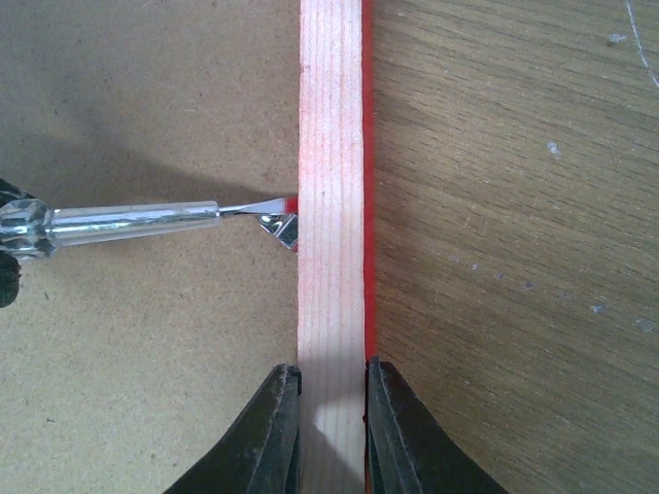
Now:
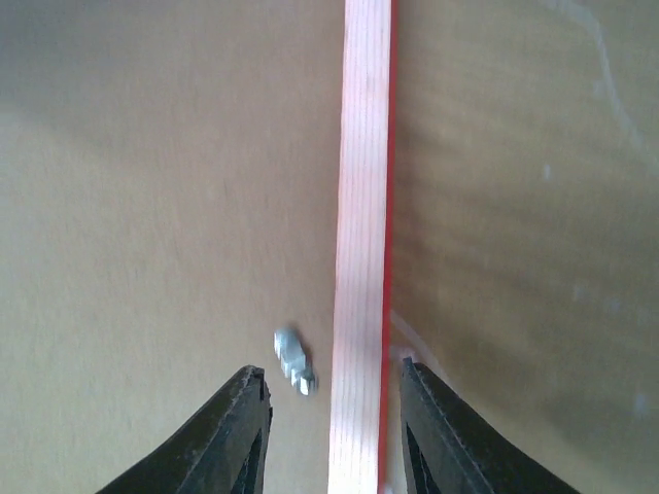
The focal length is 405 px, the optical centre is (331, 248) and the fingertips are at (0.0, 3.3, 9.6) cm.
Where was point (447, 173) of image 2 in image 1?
[426, 153]
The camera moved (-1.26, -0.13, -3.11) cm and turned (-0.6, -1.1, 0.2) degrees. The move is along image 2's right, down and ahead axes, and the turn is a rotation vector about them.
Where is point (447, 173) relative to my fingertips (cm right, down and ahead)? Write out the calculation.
Match in image 1: (426, 153)
Lens distortion: small
Corrected for the turn = (426, 153) rotated by (0.6, 1.1, -0.2) degrees = (434, 148)
Disparity in y = 148 - 173 = -25 px
Pixels from centre = 148 - 248 = -100 px
Depth = (focal length * move down - pixels from centre * move ahead) / disparity = (405 * (-0.13) - (-100) * (-3.11)) / (-25) = (-52.65 - 311) / (-25) = -363.65 / (-25) = 14.5 cm
Right of the camera = (x - centre x) * depth / focal length = (447 - 331) * 14.5 / 405 = 4.2 cm
Down from the camera = (y - centre y) * depth / focal length = (173 - 248) * 14.5 / 405 = -2.7 cm
Offset = (right, down, depth) - fingertips = (4.2, -2.7, 14.5) - (0.0, 3.3, 9.6) = (4.2, -6.0, 4.9) cm
Between the fingers? no
